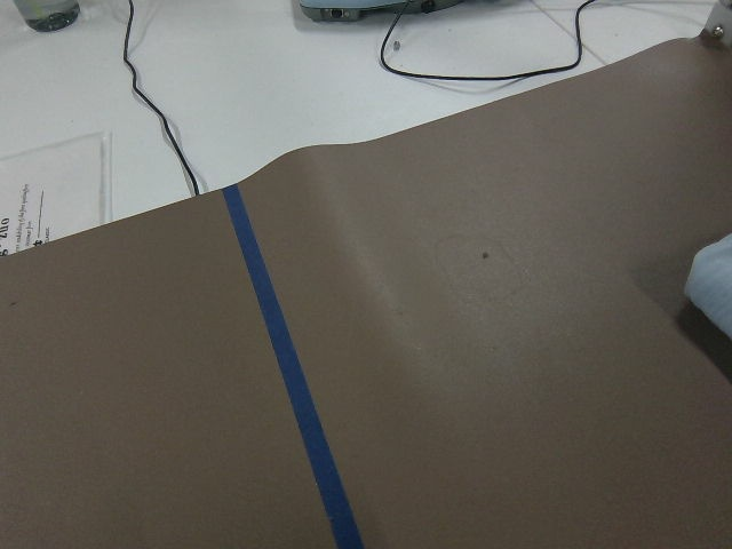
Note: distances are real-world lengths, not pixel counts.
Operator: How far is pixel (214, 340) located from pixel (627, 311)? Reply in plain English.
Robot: Close to 0.211 m.
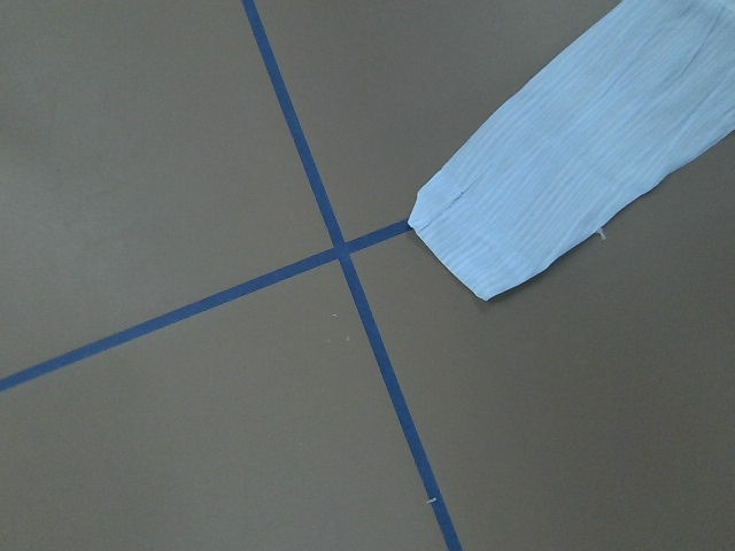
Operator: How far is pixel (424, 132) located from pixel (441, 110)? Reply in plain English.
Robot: Close to 0.023 m.
